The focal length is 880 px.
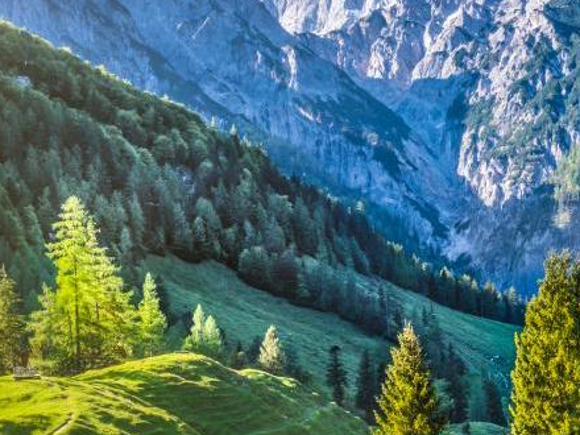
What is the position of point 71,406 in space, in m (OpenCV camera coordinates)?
(-15.87, 13.93, 64.41)

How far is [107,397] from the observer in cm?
6862

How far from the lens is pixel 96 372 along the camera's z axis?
77.4 metres

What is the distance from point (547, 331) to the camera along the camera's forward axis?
162 ft

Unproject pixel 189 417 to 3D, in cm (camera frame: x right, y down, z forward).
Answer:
(-842, 1689, 7339)

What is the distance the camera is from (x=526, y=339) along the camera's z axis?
4970 cm

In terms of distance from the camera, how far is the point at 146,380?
75.7m

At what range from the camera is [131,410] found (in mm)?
67031

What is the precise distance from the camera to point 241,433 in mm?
75635

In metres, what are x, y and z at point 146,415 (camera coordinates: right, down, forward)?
(-10.89, 15.28, 67.04)

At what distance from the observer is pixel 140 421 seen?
215 feet

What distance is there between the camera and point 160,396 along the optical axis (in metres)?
73.8
